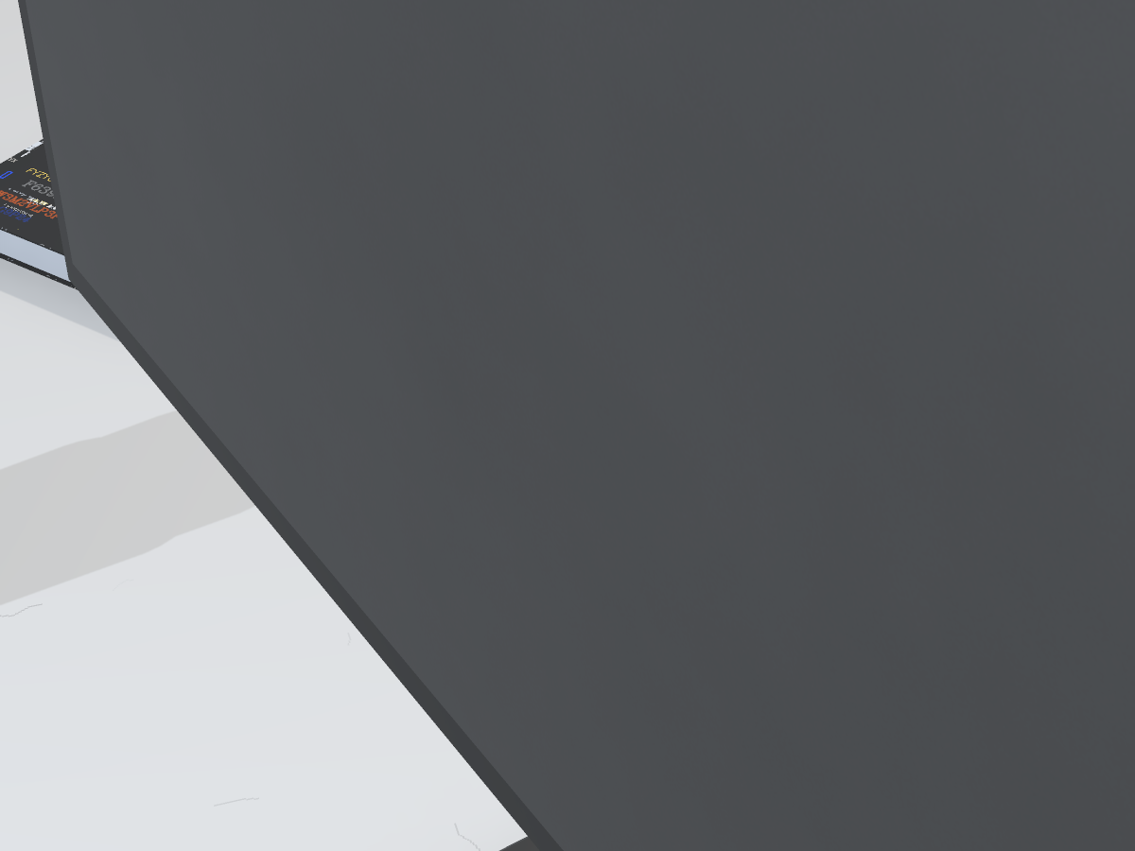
Operator: Which is nearest the camera out of the spot at pixel x=1115, y=103 and the spot at pixel x=316, y=551?
a: the spot at pixel x=1115, y=103 b: the spot at pixel x=316, y=551
Robot: a: the spot at pixel x=1115, y=103
Operator: Which lies at a shorter distance from the camera: the spot at pixel x=960, y=538 or the spot at pixel x=439, y=736?
a: the spot at pixel x=960, y=538 b: the spot at pixel x=439, y=736
Robot: a: the spot at pixel x=960, y=538
Operator: Depth estimate for the spot at pixel x=217, y=781, please.
a: 16.7 inches b: 24.8 inches
Robot: b: 24.8 inches
Operator: How far is the spot at pixel x=109, y=217 to the spot at pixel x=1115, y=103?
a: 3.6 inches b: 33.8 inches c: 7.6 inches d: 16.0 inches
Robot: d: 16.0 inches
Operator: is the spot at pixel x=109, y=217 more distant from the lens than the spot at pixel x=287, y=234
a: No b: Yes
Robot: b: Yes
